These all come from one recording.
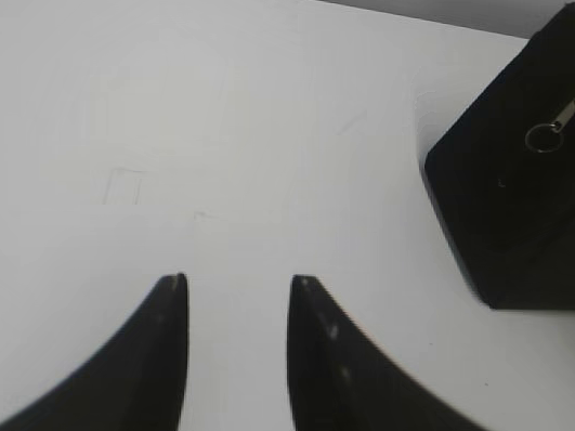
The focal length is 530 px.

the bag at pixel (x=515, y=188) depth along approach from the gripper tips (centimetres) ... 25
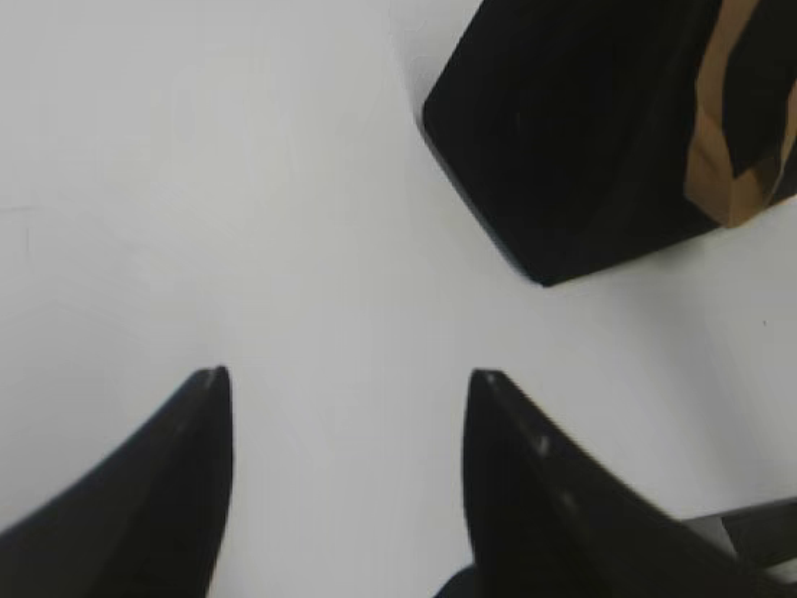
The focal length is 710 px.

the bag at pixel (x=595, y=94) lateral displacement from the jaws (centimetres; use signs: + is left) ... -12
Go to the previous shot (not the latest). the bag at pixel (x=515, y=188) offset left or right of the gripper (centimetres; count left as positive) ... -20
